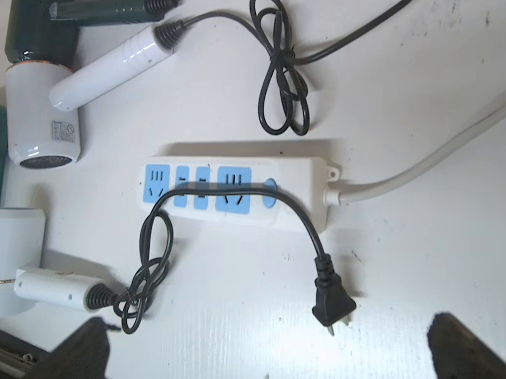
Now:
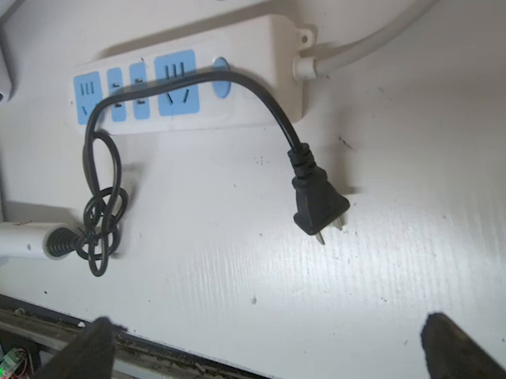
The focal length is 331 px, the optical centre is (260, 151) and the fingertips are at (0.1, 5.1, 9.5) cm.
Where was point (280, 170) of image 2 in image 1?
[302, 267]
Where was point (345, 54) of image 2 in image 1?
[363, 193]
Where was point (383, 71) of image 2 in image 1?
[390, 208]
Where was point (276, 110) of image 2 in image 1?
[310, 227]
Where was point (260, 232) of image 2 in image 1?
[279, 316]
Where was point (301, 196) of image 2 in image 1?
[321, 294]
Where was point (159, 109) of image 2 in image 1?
[216, 205]
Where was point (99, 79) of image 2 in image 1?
[169, 171]
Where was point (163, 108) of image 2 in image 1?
[219, 205]
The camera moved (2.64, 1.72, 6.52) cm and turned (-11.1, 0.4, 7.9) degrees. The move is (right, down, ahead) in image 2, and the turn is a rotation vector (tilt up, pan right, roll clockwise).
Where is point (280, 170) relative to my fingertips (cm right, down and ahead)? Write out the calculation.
In image 1: (302, 267)
Lens distortion: small
Corrected for the turn = (302, 267) rotated by (11.1, -0.4, -7.9) degrees = (308, 193)
Disparity in x = 308 − 280 = 28 px
Pixels from centre = 308 − 260 = 48 px
Depth = (focal length × move right − pixels from centre × move ahead) / disparity = (331 × 2.64 − 48 × 6.52) / 28 = (873.84 − 312.96) / 28 = 560.88 / 28 = 20.0 cm
Right of the camera = (x − centre x) × depth / focal length = (280 − 260) × 20.0 / 331 = 1.2 cm
Down from the camera = (y − centre y) × depth / focal length = (170 − 151) × 20.0 / 331 = 1.1 cm
Offset = (right, down, depth) − fingertips = (1.2, 1.1, 20.0) − (0.1, 5.1, 9.5) = (1.1, -4.0, 10.5) cm
Between the fingers? no
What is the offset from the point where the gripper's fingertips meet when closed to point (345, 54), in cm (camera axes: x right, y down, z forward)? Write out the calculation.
In image 1: (363, 193)
Lens distortion: small, but non-square pixels can throw off triangulation
Depth by eye ≈ 16.2 cm
Right of the camera ≈ 4.2 cm
Down from the camera ≈ -4.4 cm
Offset = (right, down, depth) − fingertips = (4.2, -4.4, 16.2) − (0.1, 5.1, 9.5) = (4.1, -9.5, 6.7) cm
Between the fingers? no
